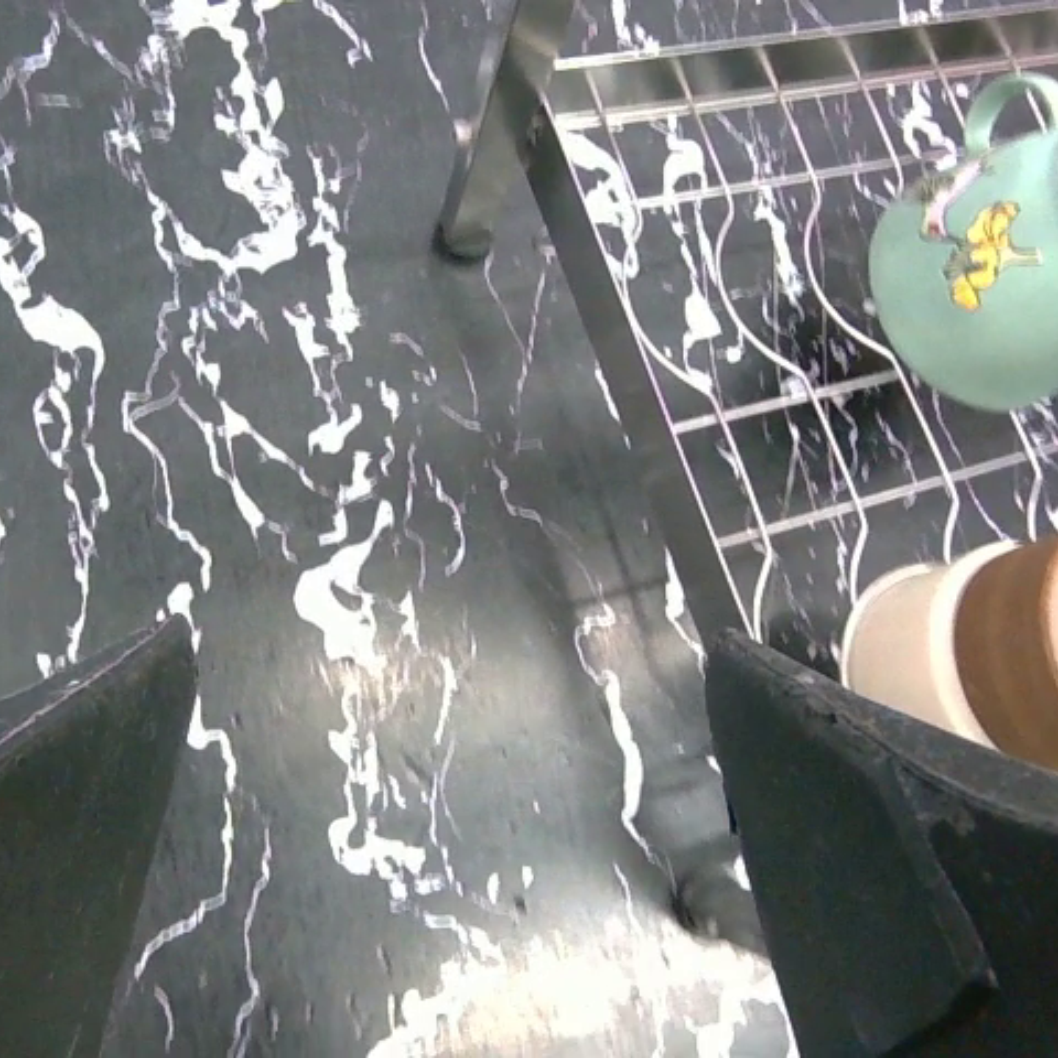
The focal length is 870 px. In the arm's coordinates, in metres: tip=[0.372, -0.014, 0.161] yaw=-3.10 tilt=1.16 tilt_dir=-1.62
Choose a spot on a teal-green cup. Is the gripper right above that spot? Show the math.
Teal-green cup: at (1017, 258)
Going straight down, the gripper lands at: (363, 711)
Offset right in the image ≈ 0.188 m
Offset up in the image ≈ 0.133 m
Image right, in the arm's axes = (cos(yaw), sin(yaw)) = (cos(-3.10), sin(-3.10)) = (-0.999, -0.042)
Image up, in the arm's axes = (-sin(yaw), cos(yaw)) = (0.042, -0.999)
Move = offset right × image right + offset up × image up = 0.188 × (-0.999, -0.042) + 0.133 × (0.042, -0.999) = (-0.182, -0.141) m
New position = tip + move = (0.372, -0.014) + (-0.182, -0.141) = (0.190, -0.155) m
Distance to move = √((-0.182)² + (-0.141)²) = 0.230 m
Lined up (within 0.02 m)? 0.230 ≥ 0.02, so no
